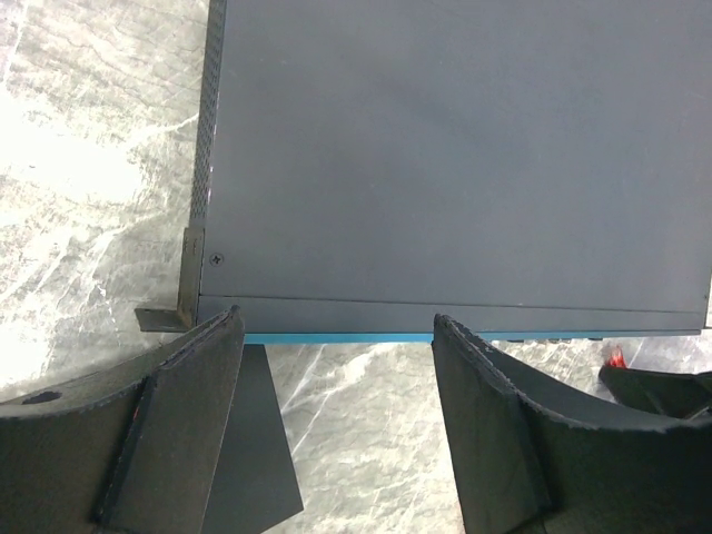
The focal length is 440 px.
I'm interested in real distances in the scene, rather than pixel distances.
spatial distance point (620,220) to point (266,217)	26.3 cm.
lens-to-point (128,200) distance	19.6 cm.
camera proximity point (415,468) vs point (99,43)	Point (99,43).
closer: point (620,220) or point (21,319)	Point (21,319).
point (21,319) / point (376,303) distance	15.5 cm.
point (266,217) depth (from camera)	18.4 cm.
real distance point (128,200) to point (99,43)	6.7 cm.
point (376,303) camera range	21.5 cm.
